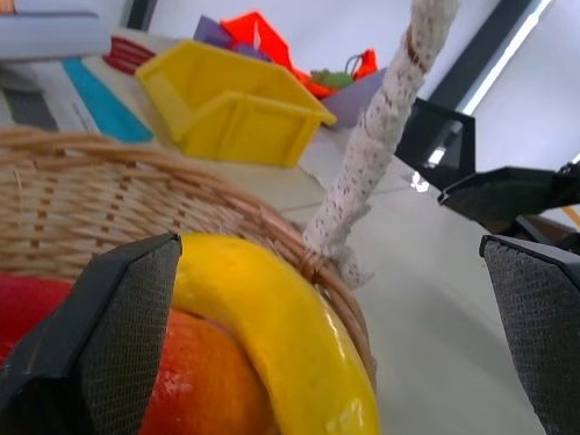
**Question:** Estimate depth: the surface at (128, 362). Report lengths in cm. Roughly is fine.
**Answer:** approximately 7 cm

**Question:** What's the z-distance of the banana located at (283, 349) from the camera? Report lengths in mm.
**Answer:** approximately 143 mm

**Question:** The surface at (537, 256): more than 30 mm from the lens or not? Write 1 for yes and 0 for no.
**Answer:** 1

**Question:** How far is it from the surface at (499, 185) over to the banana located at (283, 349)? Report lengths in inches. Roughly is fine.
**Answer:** approximately 4 in

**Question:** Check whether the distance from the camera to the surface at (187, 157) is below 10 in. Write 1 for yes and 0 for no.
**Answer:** 0

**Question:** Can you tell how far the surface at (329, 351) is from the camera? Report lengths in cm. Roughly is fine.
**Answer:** approximately 14 cm

